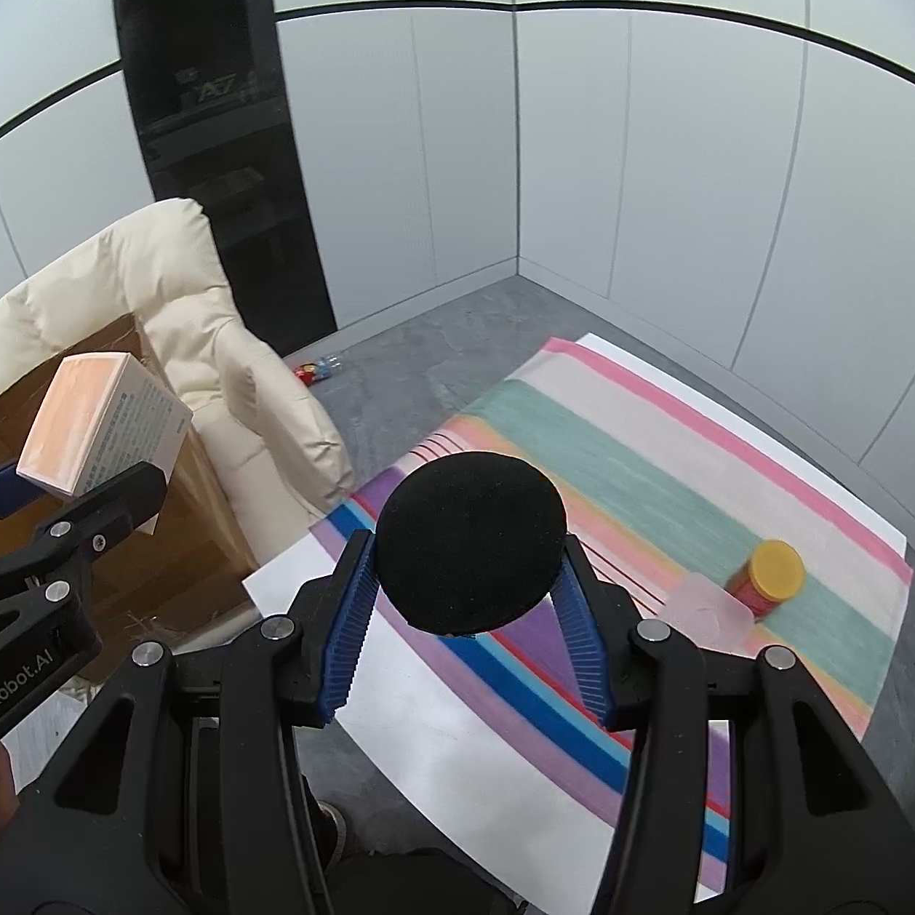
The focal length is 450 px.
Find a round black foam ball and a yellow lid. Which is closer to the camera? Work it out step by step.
Round black foam ball: at (471, 532), depth ≈ 11.0 cm
Yellow lid: at (774, 565), depth ≈ 29.0 cm
Compare the depths: 11.0 < 29.0
Closer: round black foam ball
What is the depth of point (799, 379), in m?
0.906
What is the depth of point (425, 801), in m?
0.244
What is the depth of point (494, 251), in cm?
151.9
